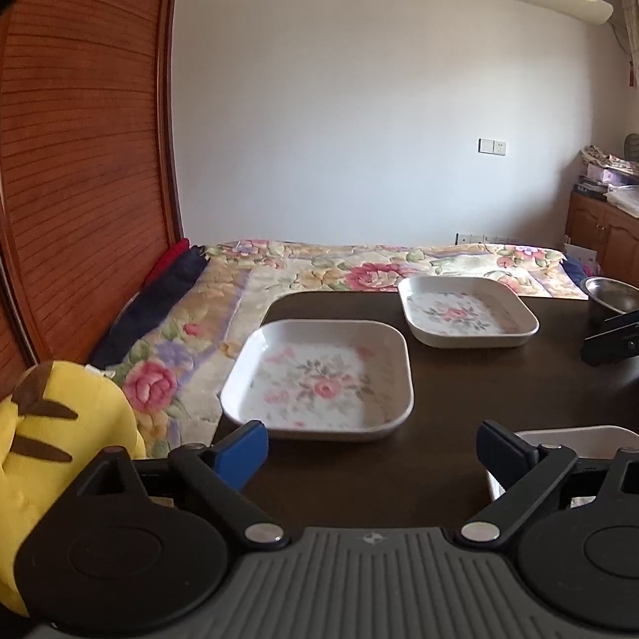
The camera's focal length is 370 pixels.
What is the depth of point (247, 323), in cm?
86.4
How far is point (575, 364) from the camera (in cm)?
34.4
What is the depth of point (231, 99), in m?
1.63
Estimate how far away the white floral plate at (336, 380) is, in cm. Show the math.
True span ≈ 15.4 cm
Edge pixels: (228, 378), (411, 381)
Span in the image = √((411 − 228)² + (381 − 378)²) = 183 px
Distance from the camera = focal length × true span ÷ span in the image = 370 × 15.4 ÷ 183 = 31.1 cm
